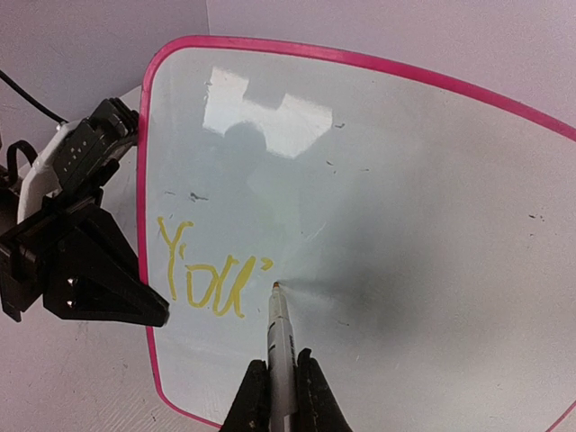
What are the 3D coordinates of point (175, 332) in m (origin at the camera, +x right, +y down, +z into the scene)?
(-0.073, 0.080, 0.195)

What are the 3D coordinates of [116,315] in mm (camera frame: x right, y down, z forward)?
(-110, 66, 179)

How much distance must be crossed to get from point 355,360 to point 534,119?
164mm

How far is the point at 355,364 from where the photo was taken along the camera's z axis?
170 mm

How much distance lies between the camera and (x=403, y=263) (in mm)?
145

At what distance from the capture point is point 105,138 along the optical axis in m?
0.131

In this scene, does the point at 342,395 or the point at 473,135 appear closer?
the point at 473,135

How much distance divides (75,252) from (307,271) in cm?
13.7

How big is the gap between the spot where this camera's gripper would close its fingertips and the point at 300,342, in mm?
84

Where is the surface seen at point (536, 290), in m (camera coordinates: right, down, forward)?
(0.145, 0.042, 0.131)

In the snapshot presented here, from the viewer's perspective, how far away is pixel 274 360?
9.7 cm

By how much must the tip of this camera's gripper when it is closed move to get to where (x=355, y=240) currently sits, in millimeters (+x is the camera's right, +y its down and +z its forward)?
(34, -39, 54)

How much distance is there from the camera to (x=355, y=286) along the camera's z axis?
0.509 ft

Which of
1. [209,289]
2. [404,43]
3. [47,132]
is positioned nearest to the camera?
[209,289]

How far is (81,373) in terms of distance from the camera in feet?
0.845

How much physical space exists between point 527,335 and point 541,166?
10.5 centimetres

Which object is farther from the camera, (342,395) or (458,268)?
(342,395)

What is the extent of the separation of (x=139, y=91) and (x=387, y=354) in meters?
0.642

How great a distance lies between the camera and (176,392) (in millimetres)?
221

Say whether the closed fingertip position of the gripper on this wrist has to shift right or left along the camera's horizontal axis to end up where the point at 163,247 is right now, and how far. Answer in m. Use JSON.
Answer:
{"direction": "left", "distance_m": 0.072}

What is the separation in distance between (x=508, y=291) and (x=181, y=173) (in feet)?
0.622

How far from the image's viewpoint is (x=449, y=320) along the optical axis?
0.149m

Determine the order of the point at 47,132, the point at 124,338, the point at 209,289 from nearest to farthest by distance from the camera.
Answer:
the point at 209,289
the point at 124,338
the point at 47,132

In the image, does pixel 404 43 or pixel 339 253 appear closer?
pixel 339 253

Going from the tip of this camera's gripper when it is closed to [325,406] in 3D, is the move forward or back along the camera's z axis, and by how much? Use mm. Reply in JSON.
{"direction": "back", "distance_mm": 31}

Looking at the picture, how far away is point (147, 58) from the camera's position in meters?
0.592

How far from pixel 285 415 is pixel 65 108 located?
0.660 metres
